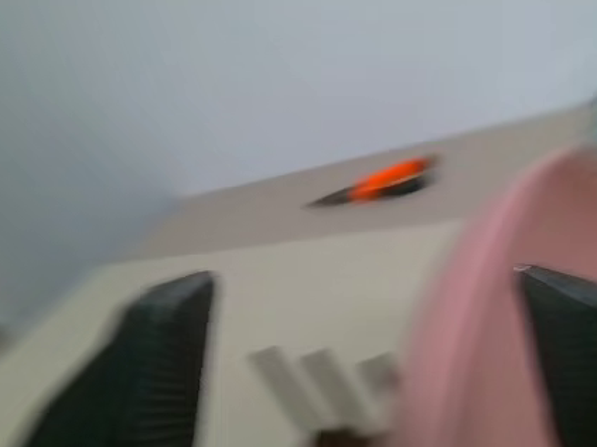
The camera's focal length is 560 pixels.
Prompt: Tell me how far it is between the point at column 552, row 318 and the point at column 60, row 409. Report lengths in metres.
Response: 0.072 metres

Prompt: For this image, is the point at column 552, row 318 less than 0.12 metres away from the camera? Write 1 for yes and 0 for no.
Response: 1

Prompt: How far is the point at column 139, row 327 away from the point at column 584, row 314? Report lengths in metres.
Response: 0.062 metres

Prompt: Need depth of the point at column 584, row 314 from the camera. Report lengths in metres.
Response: 0.077 metres

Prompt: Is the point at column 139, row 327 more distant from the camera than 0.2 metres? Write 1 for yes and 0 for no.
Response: 0

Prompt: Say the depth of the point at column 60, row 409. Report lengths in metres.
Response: 0.065 metres

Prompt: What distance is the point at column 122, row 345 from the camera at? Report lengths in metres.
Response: 0.072 metres

